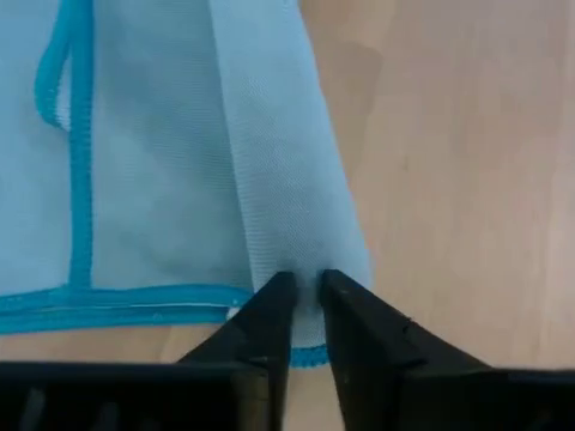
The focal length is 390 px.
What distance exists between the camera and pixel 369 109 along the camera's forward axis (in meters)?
0.17

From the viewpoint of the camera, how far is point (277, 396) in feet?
0.20

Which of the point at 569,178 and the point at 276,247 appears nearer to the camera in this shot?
the point at 276,247

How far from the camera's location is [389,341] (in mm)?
65

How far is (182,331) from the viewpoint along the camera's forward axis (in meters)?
0.13

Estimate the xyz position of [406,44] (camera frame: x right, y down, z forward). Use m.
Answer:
(0.057, -0.082, 0.188)

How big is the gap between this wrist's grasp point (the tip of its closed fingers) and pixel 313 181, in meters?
0.03

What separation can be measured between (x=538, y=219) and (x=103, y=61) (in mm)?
197

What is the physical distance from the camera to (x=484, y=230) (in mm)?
170

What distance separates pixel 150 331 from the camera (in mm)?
130

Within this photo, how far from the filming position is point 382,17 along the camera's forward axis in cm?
19.0

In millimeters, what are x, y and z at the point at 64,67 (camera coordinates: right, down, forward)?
(-86, -57, 145)

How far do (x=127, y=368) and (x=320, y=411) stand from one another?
0.12m

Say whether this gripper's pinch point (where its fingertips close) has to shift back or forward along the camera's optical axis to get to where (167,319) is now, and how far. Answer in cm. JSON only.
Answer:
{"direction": "forward", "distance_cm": 2.1}

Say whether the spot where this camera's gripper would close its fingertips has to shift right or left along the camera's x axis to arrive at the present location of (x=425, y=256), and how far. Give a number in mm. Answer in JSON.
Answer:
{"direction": "right", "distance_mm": 51}

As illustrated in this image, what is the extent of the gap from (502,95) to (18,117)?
213 mm

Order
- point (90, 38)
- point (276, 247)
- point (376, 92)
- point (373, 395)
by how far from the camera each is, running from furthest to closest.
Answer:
1. point (376, 92)
2. point (90, 38)
3. point (276, 247)
4. point (373, 395)

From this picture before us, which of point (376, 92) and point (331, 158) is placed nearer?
point (331, 158)

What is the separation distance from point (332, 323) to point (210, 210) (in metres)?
0.07

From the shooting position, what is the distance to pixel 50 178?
5.34 inches

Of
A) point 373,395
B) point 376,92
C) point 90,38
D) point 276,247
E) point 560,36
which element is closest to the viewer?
point 373,395

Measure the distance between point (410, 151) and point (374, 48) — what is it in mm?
53

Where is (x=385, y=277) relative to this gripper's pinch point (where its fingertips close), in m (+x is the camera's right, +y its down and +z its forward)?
(0.033, 0.004, 0.044)

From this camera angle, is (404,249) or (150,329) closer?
(150,329)

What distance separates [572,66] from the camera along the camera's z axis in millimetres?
209

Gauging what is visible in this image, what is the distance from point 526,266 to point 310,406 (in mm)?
110

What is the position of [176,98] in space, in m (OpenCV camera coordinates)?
(-0.043, -0.046, 0.150)
